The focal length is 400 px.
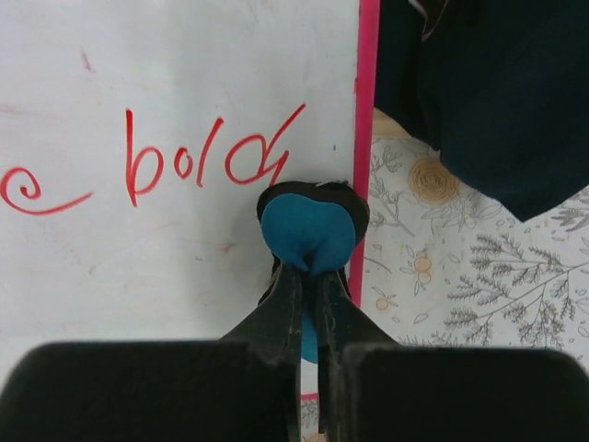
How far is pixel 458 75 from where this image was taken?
16.2 cm

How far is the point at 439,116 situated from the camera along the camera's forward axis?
0.618 feet

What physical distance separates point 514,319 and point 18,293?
302mm

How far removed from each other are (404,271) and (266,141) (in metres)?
0.187

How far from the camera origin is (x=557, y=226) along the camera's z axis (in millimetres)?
295

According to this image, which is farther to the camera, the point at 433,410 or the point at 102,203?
the point at 102,203

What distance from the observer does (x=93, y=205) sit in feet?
0.501

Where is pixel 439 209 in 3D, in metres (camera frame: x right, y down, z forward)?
(0.111, -0.009, 0.299)

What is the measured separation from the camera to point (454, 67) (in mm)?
163

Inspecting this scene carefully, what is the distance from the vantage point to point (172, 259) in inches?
6.70

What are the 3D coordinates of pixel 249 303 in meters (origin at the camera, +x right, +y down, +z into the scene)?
(-0.021, 0.039, 0.189)

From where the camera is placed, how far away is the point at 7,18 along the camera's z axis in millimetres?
114

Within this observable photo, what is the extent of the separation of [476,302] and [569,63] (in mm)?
192

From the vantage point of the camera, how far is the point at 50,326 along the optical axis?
19.3 cm

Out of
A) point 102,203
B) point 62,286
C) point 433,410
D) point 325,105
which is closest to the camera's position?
point 433,410

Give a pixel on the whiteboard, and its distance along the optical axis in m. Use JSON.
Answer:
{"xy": [104, 258], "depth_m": 0.168}

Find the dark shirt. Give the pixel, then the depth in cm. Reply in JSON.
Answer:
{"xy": [546, 92], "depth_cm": 14.6}

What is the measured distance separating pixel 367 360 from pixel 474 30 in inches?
6.06

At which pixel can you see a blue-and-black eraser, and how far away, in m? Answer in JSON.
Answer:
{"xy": [310, 230], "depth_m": 0.123}
